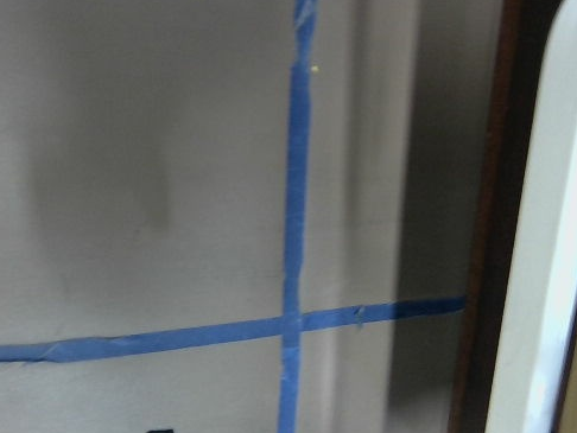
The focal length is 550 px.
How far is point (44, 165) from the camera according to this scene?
217 millimetres

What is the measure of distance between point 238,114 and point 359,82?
0.058 metres

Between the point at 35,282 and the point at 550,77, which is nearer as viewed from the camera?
the point at 550,77

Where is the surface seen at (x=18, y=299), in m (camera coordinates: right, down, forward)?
(-0.111, 0.034, 0.227)

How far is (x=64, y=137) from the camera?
0.217 m

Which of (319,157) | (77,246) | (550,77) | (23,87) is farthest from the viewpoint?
(319,157)

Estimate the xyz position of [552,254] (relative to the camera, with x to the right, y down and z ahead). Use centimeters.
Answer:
(7.5, 1.1, 15.5)

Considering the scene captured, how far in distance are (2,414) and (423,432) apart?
0.225m

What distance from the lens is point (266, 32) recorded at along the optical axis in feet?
0.763

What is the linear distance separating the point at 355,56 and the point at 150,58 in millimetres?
89

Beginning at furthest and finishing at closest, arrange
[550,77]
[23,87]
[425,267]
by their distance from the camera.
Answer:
[425,267]
[23,87]
[550,77]

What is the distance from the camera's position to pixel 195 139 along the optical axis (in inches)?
9.21

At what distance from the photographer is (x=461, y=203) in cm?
28.8

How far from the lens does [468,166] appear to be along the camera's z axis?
284 millimetres

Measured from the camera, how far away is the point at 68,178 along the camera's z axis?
221mm

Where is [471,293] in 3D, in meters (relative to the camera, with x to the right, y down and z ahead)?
(0.100, 0.042, 0.298)

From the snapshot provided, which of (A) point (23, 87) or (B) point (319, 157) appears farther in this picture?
(B) point (319, 157)

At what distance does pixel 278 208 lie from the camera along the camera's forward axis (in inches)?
10.00

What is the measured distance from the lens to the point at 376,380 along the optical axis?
0.299 metres

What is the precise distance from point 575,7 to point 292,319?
17.8 centimetres

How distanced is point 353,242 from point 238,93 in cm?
9.2

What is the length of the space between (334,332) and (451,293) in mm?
71

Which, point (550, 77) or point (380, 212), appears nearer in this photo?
point (550, 77)
